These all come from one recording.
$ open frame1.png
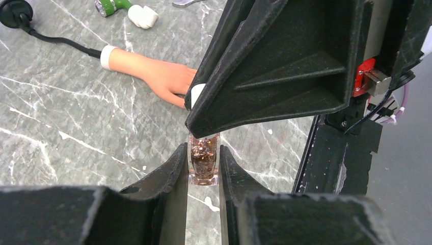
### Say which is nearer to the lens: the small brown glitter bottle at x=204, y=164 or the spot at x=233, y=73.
Going with the spot at x=233, y=73.

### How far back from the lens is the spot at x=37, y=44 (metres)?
Somewhere near 0.474 m.

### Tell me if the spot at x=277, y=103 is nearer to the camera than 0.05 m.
no

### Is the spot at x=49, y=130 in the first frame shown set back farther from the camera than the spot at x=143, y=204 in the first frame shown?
yes

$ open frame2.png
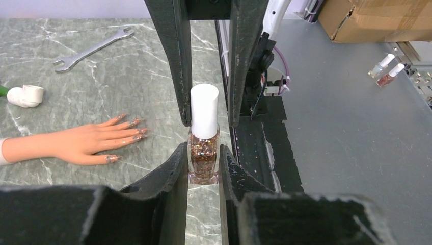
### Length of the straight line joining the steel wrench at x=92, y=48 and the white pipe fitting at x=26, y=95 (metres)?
Approximately 0.198 m.

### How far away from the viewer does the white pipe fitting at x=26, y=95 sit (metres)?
I'd say 0.448 m.

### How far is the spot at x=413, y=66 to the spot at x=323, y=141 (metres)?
Estimated: 0.398 m.

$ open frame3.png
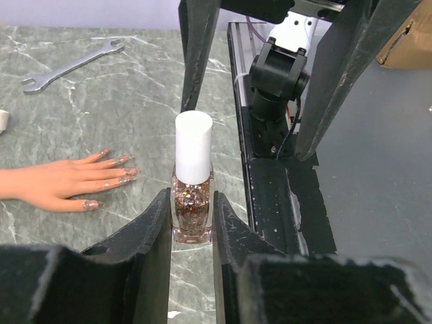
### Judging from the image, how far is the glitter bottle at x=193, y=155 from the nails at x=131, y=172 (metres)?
It's about 0.361 m.

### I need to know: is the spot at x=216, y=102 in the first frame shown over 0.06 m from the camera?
yes

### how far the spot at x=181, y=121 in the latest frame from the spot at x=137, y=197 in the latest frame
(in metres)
~0.357 m

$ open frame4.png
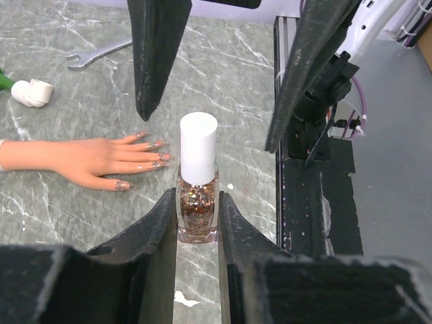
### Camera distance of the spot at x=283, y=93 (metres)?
Roughly 0.115 m from the viewpoint.

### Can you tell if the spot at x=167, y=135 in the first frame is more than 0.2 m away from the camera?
yes

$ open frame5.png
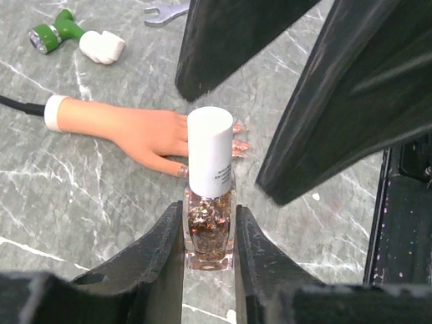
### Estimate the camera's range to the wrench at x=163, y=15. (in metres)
Depth: 0.605 m.

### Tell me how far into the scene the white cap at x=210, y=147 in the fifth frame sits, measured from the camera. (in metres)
The depth is 0.119 m.

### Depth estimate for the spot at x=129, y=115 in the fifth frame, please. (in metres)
About 0.470 m from the camera.

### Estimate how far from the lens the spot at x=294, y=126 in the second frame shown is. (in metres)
Maybe 0.492 m.

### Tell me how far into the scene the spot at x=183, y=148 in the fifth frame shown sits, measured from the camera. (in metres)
Somewhere near 0.457 m.

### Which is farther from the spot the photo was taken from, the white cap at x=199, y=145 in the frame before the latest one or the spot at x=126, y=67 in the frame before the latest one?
I'd go with the spot at x=126, y=67 in the frame before the latest one.

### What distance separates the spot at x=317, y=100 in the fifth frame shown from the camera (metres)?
The camera is 0.084 m from the spot at x=317, y=100 in the fifth frame shown.

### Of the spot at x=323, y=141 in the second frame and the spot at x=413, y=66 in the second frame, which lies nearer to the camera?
That's the spot at x=323, y=141 in the second frame.

